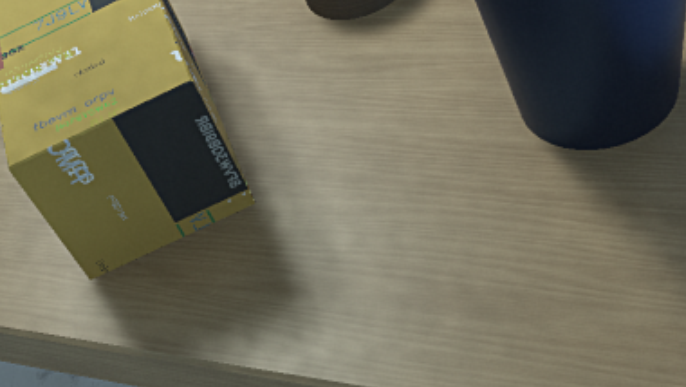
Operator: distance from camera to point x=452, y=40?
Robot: The distance from the camera to point x=452, y=40 is 469 mm.
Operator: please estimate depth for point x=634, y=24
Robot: The z-distance from the camera to point x=634, y=24 is 358 mm.
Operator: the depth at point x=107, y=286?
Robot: The scene depth at point x=107, y=286 is 430 mm.
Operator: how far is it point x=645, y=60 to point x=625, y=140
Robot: Measured point to point, point x=645, y=60 and point x=625, y=140 are 38 mm apart.
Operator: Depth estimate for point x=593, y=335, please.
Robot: The scene depth at point x=593, y=335 is 356 mm.
